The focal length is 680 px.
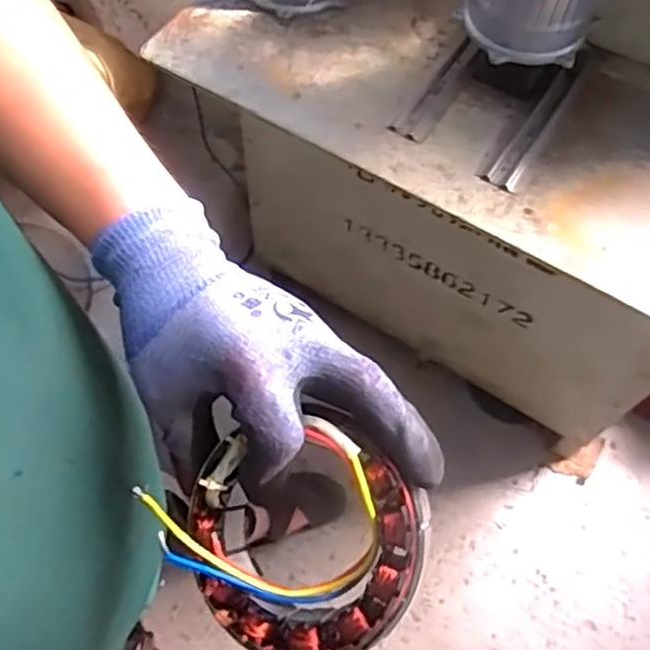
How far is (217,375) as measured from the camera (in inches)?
12.44

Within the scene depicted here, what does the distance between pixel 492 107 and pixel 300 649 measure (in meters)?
0.709

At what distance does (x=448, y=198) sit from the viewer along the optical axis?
778 millimetres

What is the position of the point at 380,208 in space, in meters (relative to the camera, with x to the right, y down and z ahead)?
(0.091, -0.193, 1.116)

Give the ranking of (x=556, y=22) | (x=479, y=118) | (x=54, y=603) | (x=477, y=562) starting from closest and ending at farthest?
1. (x=54, y=603)
2. (x=556, y=22)
3. (x=479, y=118)
4. (x=477, y=562)

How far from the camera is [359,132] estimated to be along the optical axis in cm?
82.2

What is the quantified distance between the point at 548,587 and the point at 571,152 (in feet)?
2.928

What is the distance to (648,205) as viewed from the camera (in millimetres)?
783

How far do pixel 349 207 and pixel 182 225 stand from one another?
32.97 inches

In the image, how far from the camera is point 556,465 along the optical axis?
144.3 cm

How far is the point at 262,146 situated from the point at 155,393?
0.882 meters

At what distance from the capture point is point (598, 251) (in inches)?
29.65

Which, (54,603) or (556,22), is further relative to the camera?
(556,22)

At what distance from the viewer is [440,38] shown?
2.922 ft

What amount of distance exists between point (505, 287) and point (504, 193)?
34.3 centimetres

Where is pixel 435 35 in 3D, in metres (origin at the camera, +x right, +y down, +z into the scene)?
(0.148, -0.389, 0.893)

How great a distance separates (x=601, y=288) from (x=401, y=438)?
1.673ft

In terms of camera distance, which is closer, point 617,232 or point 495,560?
point 617,232

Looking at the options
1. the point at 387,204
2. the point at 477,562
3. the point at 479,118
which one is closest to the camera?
the point at 479,118

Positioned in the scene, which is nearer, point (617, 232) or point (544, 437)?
point (617, 232)

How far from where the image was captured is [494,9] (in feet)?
2.467

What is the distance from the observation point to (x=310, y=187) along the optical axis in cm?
118.2

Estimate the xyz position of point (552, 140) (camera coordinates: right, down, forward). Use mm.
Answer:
(275, -224, 818)
